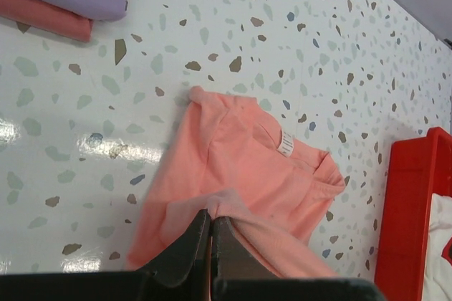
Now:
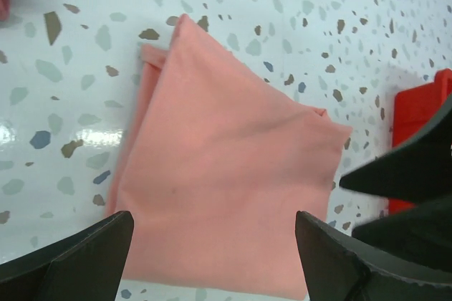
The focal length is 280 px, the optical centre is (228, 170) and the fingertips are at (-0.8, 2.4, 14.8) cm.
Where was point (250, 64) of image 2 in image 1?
[271, 100]
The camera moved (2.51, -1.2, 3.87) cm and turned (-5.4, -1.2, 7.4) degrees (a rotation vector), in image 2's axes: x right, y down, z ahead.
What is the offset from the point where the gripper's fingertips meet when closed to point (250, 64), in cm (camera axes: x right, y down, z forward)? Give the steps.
Same point in image 1: (271, 100)
Lens distortion: small
Without the rotation = (271, 100) rotated by (5.4, 1.2, -7.4) degrees = (267, 65)
Parallax in x = 267 - 250 = 17 px
Pixels from centre = 267 - 228 = 39 px
Depth = (focal length * move right - pixels from centre * move ahead) / parallax = (280 * 2.51 - 39 * 3.87) / 17 = (702.8 - 150.93) / 17 = 551.87 / 17 = 32.5 cm
Right of the camera = (x - centre x) * depth / focal length = (250 - 228) * 32.5 / 280 = 2.6 cm
Down from the camera = (y - centre y) * depth / focal length = (64 - 170) * 32.5 / 280 = -12.3 cm
Offset = (right, down, depth) - fingertips = (2.6, -12.3, 32.5) - (-0.8, 2.4, 14.8) = (3.4, -14.7, 17.7) cm
Between the fingers? no
